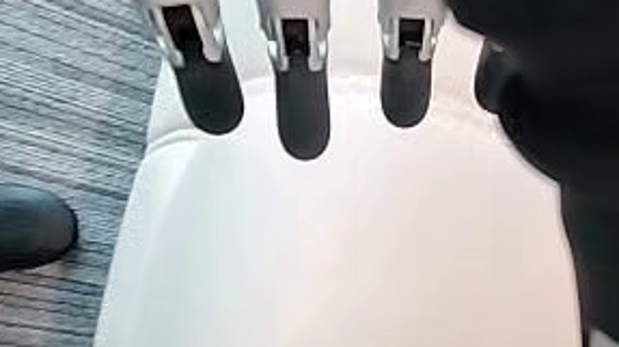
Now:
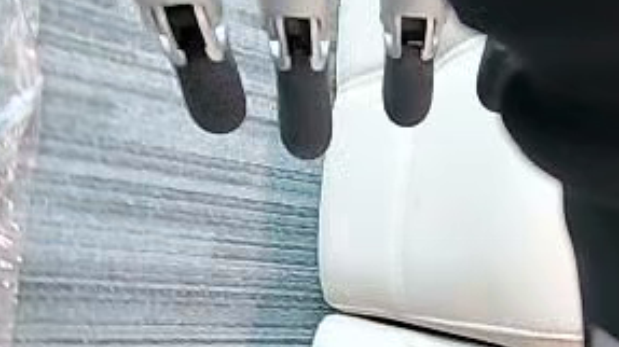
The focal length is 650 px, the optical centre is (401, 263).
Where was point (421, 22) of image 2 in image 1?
on the gripper
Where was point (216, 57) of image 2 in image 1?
on the gripper
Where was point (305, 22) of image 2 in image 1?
on the gripper
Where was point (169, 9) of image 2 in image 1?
on the gripper
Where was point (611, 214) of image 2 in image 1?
on the gripper
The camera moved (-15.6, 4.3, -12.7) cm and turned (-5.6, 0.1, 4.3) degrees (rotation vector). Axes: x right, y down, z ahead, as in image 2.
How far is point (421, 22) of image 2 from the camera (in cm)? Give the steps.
Match in image 1: it moves with the camera, so can't triangulate
Depth ≈ 15.2 cm
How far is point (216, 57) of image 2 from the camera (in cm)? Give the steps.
Match in image 1: it moves with the camera, so can't triangulate
Depth ≈ 15.3 cm
